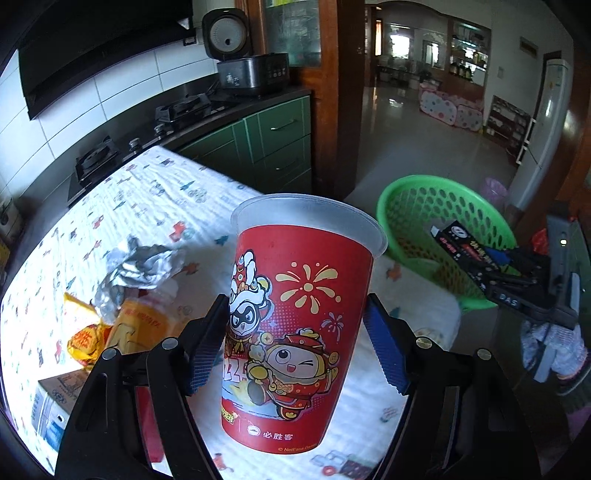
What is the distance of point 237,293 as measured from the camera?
0.328 feet

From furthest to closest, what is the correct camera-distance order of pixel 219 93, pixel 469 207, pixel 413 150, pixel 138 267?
1. pixel 413 150
2. pixel 219 93
3. pixel 469 207
4. pixel 138 267

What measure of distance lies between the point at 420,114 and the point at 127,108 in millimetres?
3746

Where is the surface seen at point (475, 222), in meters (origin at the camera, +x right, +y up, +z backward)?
(0.354, 0.030, -0.349)

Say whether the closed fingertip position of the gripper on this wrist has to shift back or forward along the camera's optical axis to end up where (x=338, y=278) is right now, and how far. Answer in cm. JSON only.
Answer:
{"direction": "back", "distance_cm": 3.6}

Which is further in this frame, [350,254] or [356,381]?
[356,381]

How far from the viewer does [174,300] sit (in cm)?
21.8

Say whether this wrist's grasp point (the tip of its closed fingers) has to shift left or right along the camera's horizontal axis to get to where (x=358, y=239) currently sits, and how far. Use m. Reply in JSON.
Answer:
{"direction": "right", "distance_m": 0.028}

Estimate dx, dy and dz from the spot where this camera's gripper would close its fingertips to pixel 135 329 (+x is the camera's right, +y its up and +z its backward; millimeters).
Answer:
(-125, -36, -3)

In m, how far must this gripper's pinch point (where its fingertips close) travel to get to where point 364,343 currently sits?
0.097

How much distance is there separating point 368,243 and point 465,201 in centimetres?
39.2

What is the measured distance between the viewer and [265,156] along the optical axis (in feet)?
3.069

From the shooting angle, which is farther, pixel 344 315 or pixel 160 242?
pixel 160 242

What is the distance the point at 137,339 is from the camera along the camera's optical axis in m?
0.130

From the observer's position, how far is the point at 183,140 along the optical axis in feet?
2.044

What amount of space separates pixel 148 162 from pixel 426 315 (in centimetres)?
63.3

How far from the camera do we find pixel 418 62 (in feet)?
11.439

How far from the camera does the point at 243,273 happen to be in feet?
0.329

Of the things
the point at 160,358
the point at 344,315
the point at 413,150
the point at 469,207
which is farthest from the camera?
the point at 413,150

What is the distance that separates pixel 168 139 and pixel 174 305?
624 millimetres

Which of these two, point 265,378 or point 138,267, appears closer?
point 265,378

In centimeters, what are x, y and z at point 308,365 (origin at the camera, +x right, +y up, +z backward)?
(0.4, -5.2, -8.2)

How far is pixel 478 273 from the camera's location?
20.5cm

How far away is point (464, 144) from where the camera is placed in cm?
220.4

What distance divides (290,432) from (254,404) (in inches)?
0.85

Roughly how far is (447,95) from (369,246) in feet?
14.520

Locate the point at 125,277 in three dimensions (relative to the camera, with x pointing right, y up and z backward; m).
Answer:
(-0.144, -0.033, -0.149)
